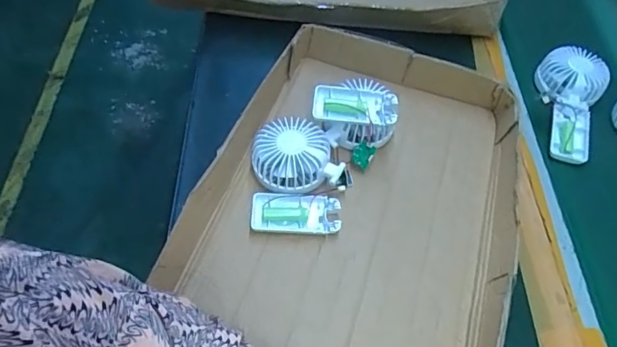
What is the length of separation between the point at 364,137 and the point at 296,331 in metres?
0.237

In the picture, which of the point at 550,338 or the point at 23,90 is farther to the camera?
the point at 23,90

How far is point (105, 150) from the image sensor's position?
4.524 feet

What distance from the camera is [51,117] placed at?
1352mm

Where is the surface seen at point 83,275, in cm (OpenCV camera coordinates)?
(-13.1, 5.9, 27.4)

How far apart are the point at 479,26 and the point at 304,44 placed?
26.2 cm

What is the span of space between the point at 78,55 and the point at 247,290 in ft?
4.283

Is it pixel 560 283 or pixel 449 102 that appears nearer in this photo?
pixel 560 283

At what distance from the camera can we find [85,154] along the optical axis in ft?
4.439

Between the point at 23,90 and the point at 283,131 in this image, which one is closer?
the point at 283,131

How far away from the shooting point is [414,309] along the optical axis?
1.553 feet

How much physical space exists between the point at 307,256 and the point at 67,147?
1.095 metres

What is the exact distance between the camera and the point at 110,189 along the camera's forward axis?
1337mm

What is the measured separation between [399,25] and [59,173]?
1.045 m

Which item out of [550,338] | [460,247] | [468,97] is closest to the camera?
[550,338]

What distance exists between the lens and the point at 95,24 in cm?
148.6

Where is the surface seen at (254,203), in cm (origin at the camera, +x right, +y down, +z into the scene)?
(-5.9, 3.3, 51.2)

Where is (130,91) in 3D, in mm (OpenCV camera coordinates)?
(-538, -247, 1440)

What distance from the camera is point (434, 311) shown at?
474mm

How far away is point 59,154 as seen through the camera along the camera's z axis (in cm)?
132.3

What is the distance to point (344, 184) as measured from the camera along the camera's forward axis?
53.7 centimetres

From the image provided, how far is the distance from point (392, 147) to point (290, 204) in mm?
156

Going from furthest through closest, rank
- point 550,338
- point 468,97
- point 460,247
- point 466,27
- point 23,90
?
1. point 23,90
2. point 466,27
3. point 468,97
4. point 460,247
5. point 550,338
